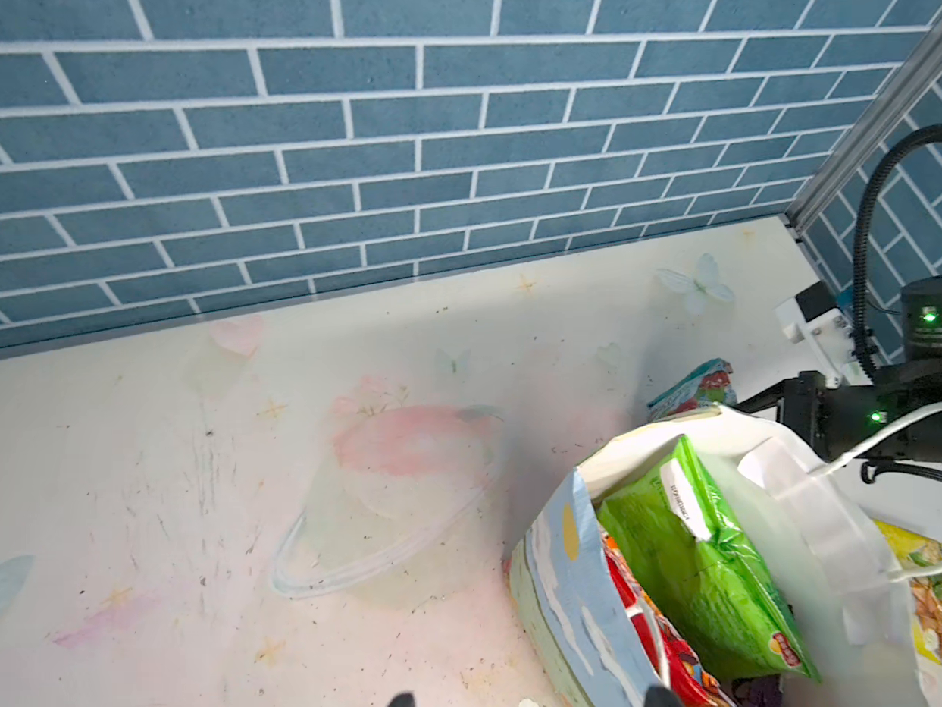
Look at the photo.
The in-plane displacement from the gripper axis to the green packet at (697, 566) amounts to 11.6cm right and 16.6cm down.
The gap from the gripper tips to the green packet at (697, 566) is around 29.1cm.
